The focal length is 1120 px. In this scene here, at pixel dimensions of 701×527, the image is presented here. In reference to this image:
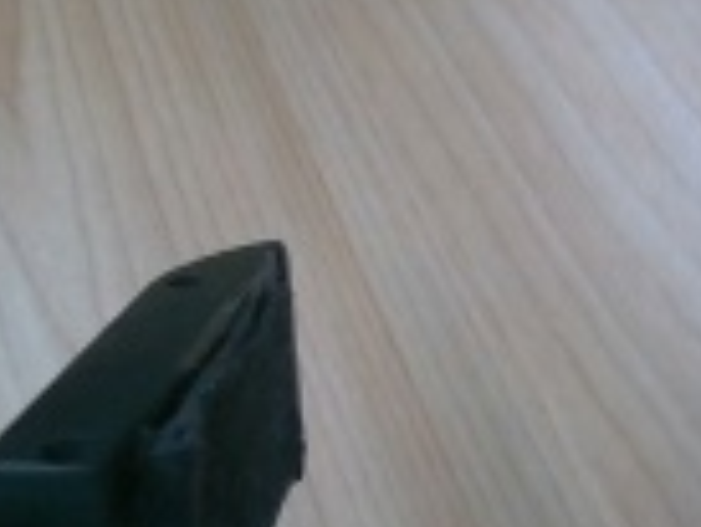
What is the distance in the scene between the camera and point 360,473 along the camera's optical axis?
144 mm

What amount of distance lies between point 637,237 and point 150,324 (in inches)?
3.36

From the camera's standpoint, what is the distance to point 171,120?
0.177m

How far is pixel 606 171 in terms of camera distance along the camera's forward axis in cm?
15.7

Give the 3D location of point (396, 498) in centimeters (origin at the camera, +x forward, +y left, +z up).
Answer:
(14.1, -0.6, -2.9)

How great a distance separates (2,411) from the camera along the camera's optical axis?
0.160 m

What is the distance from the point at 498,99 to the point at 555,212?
22 millimetres

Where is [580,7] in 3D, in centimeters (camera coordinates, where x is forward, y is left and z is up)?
(17.2, -3.6, 4.1)

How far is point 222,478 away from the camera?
0.261 ft

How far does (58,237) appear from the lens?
170mm

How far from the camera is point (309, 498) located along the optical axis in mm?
144

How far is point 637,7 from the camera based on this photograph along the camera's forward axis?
17.0 cm

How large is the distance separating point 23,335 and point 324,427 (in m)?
0.045

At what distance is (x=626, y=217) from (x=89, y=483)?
10.3 centimetres

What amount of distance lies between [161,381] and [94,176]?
0.104 m

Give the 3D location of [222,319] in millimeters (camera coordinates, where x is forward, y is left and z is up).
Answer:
(83, 9, -4)

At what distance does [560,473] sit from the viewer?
0.453ft
